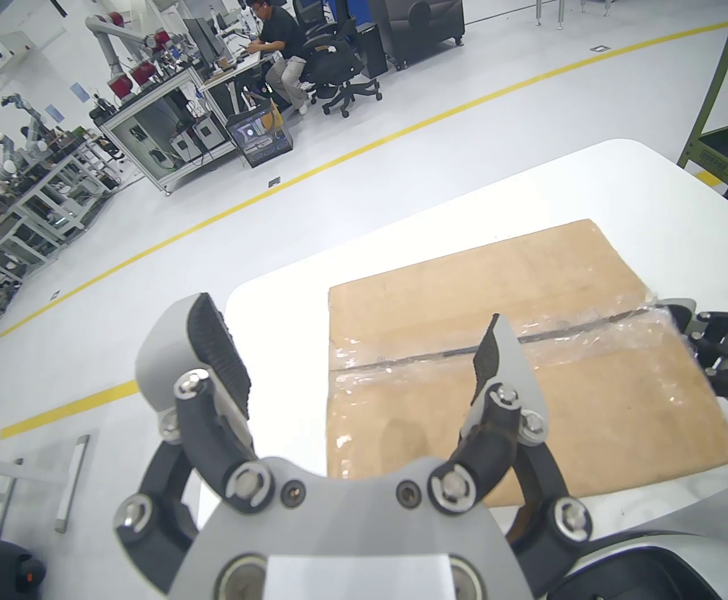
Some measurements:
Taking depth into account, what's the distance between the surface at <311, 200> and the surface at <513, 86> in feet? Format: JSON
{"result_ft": 6.0}
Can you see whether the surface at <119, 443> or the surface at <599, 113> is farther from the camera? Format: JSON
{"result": "surface at <599, 113>"}
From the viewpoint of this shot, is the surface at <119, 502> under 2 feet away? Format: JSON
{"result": false}
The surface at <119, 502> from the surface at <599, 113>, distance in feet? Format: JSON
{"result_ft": 10.9}
